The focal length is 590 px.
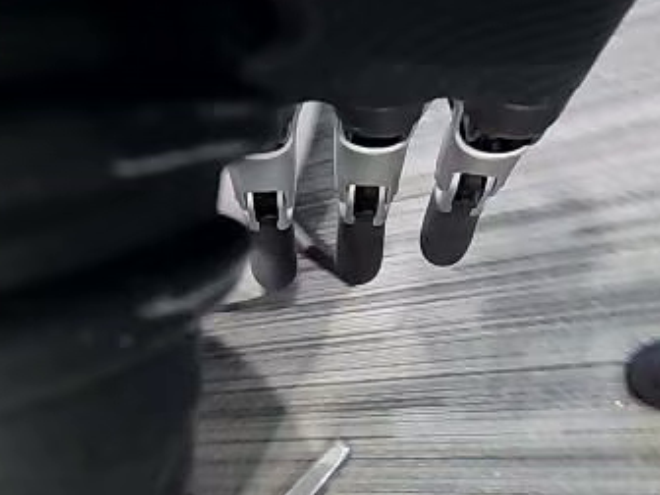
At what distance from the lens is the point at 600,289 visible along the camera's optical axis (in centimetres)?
53.3

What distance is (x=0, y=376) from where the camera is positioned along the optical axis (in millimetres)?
48

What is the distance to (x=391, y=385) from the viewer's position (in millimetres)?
602

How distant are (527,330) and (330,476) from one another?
9.84 inches

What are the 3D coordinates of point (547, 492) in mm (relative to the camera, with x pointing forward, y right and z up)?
(522, 195, -221)

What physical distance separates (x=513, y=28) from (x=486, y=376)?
1.755 feet

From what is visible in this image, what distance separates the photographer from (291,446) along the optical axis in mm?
637

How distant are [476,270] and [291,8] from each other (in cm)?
55.0

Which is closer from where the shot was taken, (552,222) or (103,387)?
(103,387)

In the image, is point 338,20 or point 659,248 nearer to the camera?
point 338,20

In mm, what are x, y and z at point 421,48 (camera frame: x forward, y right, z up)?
(66, 10, 21)

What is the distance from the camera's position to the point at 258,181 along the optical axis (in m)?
0.125

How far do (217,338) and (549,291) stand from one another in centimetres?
37.8

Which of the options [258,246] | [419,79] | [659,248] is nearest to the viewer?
[419,79]

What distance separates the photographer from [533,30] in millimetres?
66

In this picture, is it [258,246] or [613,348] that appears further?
[613,348]

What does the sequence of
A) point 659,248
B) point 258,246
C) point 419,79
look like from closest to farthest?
point 419,79, point 258,246, point 659,248

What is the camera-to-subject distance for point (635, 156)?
543 millimetres

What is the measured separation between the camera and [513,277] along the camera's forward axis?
0.567 meters

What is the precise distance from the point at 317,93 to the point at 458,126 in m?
0.059

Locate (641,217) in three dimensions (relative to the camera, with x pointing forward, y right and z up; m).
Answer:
(0.530, 0.271, 0.026)

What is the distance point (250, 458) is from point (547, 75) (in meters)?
0.647

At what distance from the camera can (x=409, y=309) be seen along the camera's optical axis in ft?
1.996
